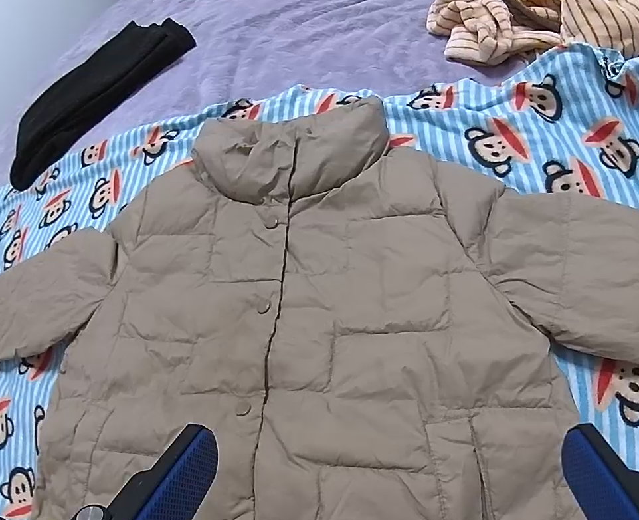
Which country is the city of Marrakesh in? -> Marrakesh is in Morocco.
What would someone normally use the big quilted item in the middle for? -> Keeping warm in cold weather
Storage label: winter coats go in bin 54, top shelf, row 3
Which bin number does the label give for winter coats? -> The label says winter coats go in bin 54.
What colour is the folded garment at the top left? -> Black
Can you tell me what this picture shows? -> A puffer jacket is spread out on a cartoon-print striped cloth, with a folded dark garment and a crumpled striped one behind it and two gripper fingers at the bottom edge.
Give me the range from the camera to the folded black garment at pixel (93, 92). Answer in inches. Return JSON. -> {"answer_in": 27.1}
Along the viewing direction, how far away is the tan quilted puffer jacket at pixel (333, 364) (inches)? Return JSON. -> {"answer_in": 13.2}
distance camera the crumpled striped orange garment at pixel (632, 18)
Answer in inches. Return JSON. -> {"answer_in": 13.2}
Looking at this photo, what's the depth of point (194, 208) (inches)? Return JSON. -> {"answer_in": 18.2}
